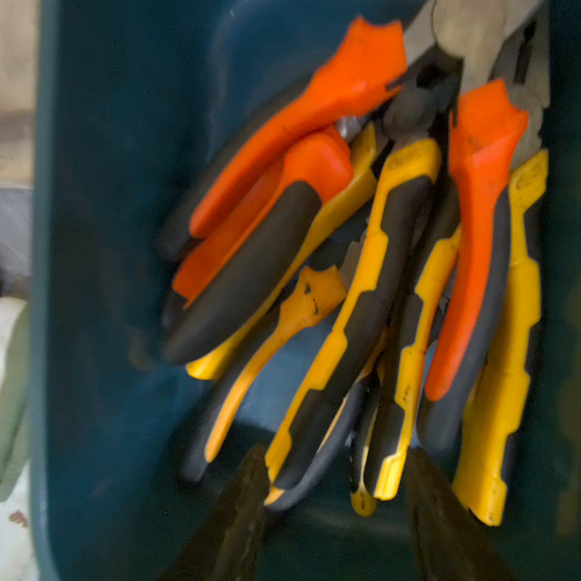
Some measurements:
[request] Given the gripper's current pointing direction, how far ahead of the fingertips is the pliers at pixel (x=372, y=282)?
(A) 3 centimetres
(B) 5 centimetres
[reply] (A)
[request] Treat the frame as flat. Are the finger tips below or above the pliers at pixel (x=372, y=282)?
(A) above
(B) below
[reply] (B)
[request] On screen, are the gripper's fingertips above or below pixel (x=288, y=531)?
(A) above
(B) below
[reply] (A)
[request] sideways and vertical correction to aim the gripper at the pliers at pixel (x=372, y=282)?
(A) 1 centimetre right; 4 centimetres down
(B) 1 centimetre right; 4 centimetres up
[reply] (B)
